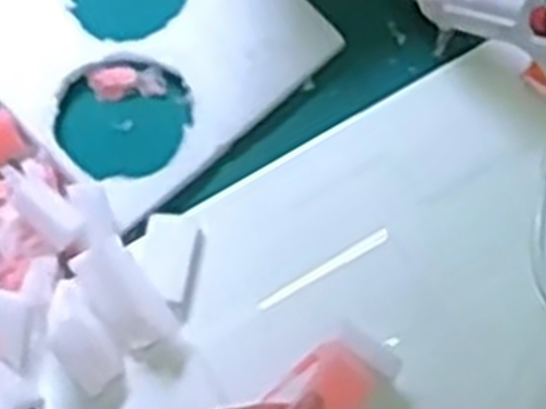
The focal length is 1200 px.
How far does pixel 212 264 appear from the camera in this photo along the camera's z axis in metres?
0.690

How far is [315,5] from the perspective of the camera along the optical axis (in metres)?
0.740

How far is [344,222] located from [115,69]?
0.168 meters

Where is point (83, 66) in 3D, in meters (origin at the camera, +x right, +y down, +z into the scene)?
(-0.113, -0.083, 0.733)

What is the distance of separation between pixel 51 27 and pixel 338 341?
274mm

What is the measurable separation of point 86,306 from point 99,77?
0.493ft

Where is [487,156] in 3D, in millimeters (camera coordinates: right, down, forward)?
(126, -28, 698)

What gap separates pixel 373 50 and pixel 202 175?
132mm

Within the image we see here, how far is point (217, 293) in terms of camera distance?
0.684 m

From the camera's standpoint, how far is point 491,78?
2.321 ft

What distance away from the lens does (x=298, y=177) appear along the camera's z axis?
70.8cm

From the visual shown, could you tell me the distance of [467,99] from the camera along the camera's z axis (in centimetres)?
70.7

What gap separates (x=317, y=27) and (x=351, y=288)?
160mm

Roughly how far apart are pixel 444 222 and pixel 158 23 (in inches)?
8.33

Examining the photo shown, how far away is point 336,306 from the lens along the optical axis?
0.685 metres

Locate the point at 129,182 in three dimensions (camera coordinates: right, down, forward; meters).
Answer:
(-0.081, -0.013, 0.697)

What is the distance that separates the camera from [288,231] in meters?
0.699

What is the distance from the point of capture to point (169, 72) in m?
0.731
